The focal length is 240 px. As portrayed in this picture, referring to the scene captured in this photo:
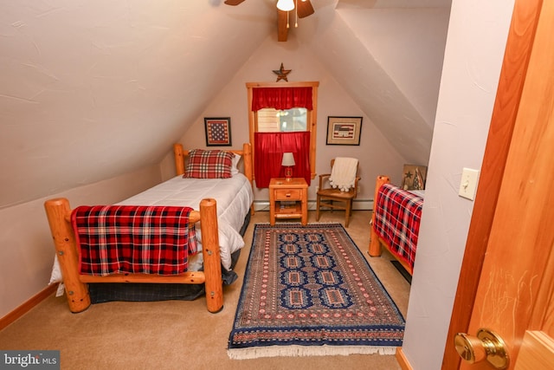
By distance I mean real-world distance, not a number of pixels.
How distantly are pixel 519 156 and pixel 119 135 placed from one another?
2374mm

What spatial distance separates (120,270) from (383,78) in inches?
106

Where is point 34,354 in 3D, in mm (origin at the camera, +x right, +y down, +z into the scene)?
(-1394, 974, 1364)

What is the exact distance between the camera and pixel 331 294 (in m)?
1.89

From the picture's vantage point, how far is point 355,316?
1.66 metres

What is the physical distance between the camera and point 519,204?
41 centimetres

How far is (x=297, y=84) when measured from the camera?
3311 mm

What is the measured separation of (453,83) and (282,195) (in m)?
2.31

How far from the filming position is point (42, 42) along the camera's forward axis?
99cm

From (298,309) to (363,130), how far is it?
267 cm

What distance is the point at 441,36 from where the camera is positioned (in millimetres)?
1937

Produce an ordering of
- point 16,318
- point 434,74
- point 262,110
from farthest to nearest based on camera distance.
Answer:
point 262,110 > point 434,74 > point 16,318

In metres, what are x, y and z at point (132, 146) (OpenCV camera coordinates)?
(-1.43, -0.38, 2.34)

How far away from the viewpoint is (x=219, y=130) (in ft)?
11.4

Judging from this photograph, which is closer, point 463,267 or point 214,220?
point 463,267

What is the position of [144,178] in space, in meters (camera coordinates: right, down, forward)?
(-1.80, -0.08, 3.21)

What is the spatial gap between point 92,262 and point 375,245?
2377 mm

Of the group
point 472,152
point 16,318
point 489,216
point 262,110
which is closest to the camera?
point 489,216

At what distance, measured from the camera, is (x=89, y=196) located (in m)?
2.30

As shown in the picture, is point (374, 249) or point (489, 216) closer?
point (489, 216)

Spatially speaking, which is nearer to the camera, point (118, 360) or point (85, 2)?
point (85, 2)

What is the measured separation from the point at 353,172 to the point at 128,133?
2.67m

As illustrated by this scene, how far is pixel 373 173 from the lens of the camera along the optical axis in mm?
3592
